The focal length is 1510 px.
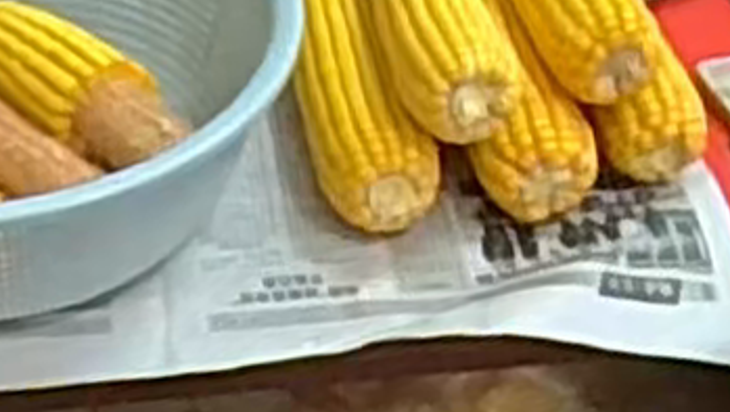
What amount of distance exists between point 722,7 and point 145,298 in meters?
0.406

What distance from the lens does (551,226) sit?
724mm

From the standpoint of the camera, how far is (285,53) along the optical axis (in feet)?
2.130

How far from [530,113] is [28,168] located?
23.2 centimetres

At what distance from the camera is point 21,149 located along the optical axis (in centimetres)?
69.2

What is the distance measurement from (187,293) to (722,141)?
296mm

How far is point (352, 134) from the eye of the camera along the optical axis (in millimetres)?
694

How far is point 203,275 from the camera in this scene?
684 mm

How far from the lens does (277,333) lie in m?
0.648

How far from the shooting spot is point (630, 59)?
0.696m

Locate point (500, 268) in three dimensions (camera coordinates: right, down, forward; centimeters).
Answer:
(6.2, 2.9, 69.8)

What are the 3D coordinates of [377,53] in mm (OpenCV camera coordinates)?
(6, -72, 718)

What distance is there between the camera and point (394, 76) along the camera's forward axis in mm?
688

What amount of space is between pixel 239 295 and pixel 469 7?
0.171m

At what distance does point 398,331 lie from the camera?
2.167 feet

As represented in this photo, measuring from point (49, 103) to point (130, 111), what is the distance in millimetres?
49

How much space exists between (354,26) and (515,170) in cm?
11.1

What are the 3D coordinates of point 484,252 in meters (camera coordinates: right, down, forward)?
(0.055, 0.021, 0.708)
